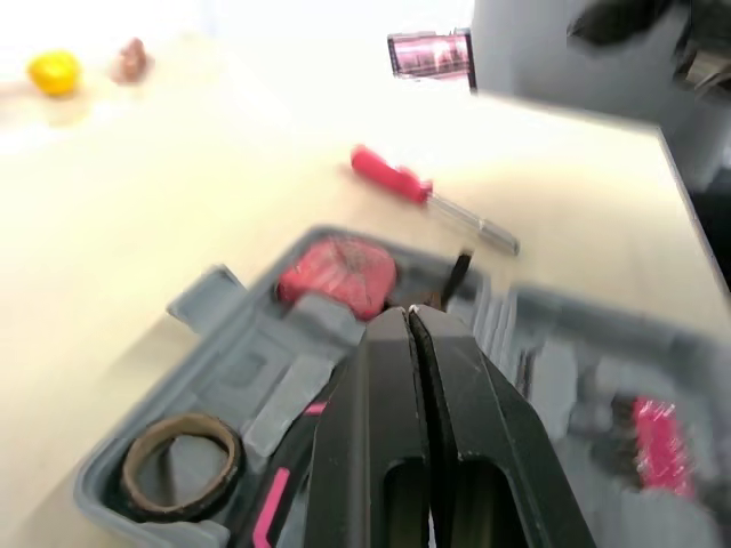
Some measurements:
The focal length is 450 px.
nearer item, point x=648, y=402 vs the tape roll seen at x=184, y=464 ... The tape roll seen at x=184, y=464
point x=386, y=247 distance from lens ... 27.6 centimetres
distance from camera to point x=548, y=407 ... 19.8 centimetres
d_depth(point x=142, y=47, point x=354, y=281) ... 35.1 centimetres
depth to point x=350, y=281 ... 25.0 centimetres
